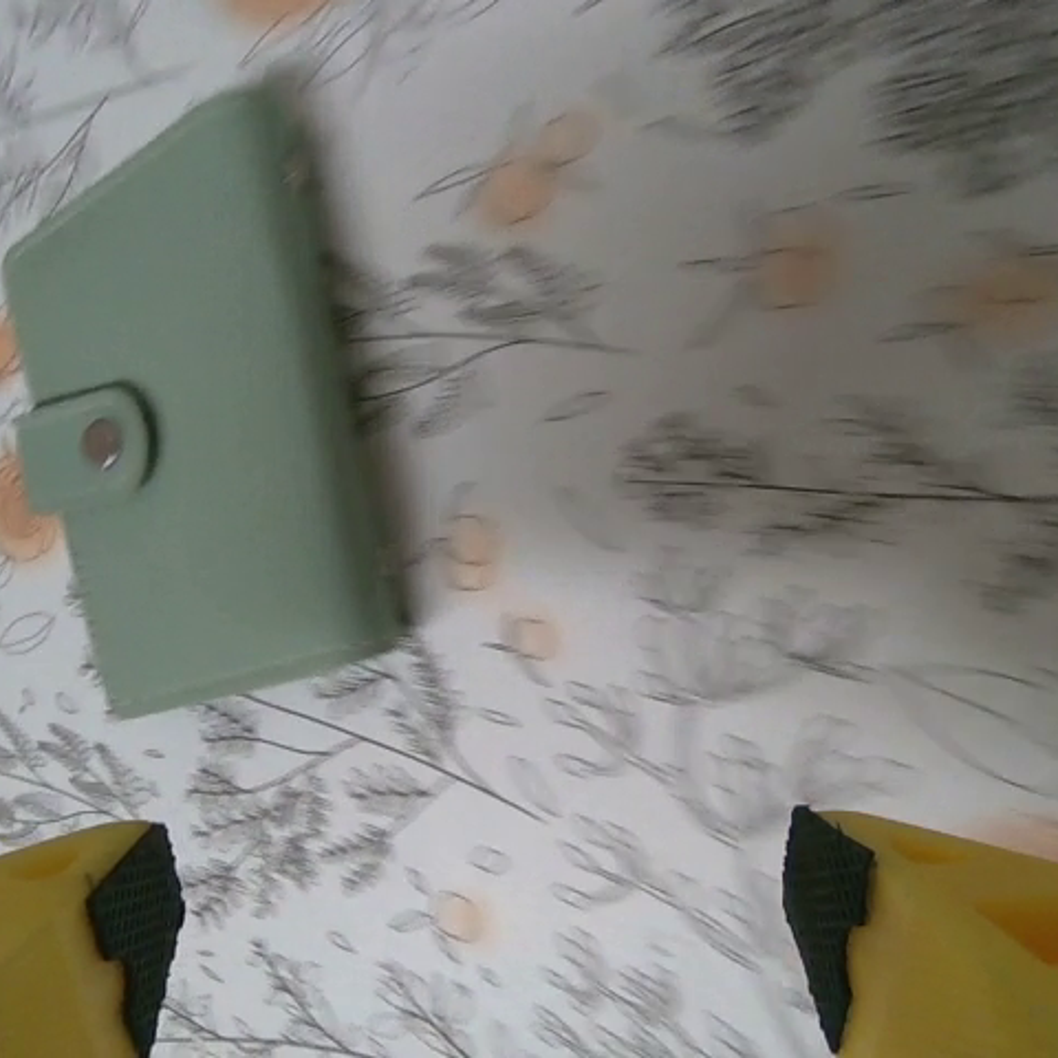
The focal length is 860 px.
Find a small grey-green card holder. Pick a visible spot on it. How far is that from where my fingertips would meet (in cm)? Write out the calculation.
Where the fingertips would meet: pixel (482, 856), depth ≈ 9.3 cm
Small grey-green card holder: pixel (188, 439), depth ≈ 16.4 cm
Ahead = object depth − fingertip depth = 16.4 − 9.3 = 7.1 cm
Right of the fingertips ≈ -5.5 cm
Down from the fingertips ≈ -5.2 cm
Distance = √(ahead² + right² + down²) = √(7.1² + (-5.5)² + (-5.2)²) = 10.4 cm
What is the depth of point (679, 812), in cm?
13.9
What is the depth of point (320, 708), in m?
0.169
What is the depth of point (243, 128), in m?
0.154
